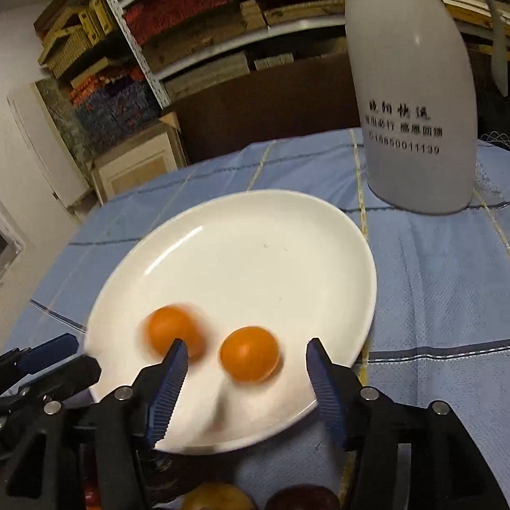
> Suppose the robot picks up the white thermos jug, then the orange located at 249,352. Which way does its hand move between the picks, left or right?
Left.
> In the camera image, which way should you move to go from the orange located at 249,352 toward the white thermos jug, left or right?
Right.
